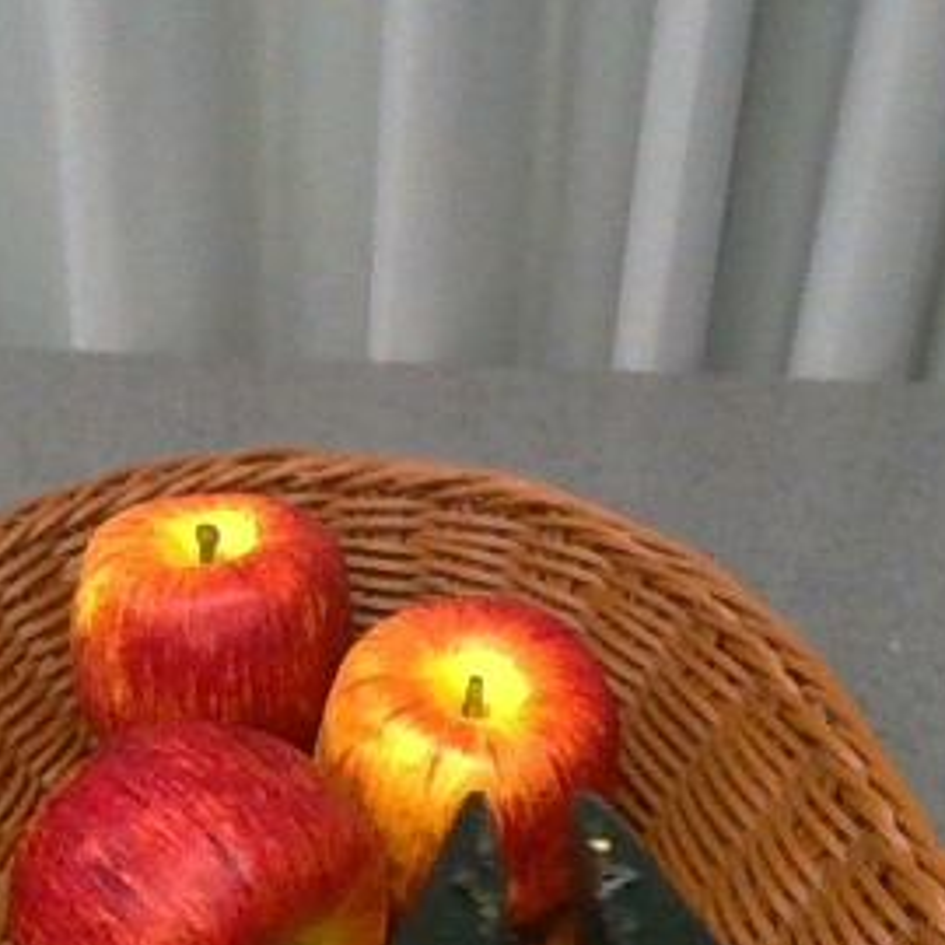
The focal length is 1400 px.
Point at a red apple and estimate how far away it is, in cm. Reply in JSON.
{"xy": [467, 691], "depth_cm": 30.1}
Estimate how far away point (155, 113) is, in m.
0.577
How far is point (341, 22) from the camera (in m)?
0.571
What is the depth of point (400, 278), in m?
0.603
